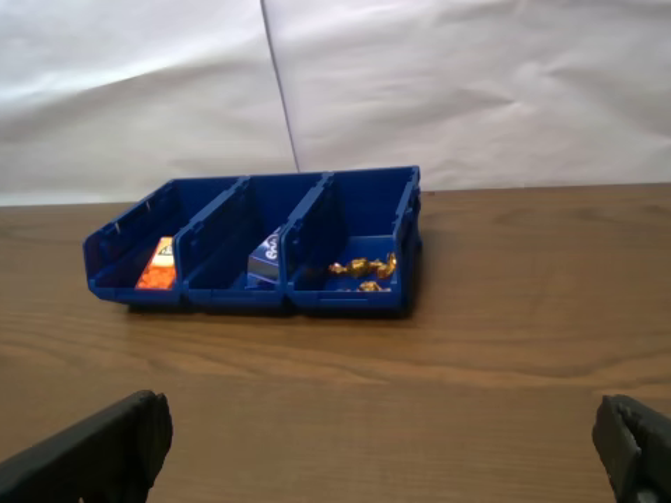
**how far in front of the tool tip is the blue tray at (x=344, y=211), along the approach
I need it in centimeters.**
About 39.1 cm.

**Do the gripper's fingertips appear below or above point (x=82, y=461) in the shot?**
Above.

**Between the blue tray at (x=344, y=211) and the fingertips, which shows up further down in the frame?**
The fingertips.

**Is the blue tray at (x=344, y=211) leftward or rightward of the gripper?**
Left.

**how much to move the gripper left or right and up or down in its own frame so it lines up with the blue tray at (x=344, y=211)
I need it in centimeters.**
5.5 cm left, then 12.2 cm down.

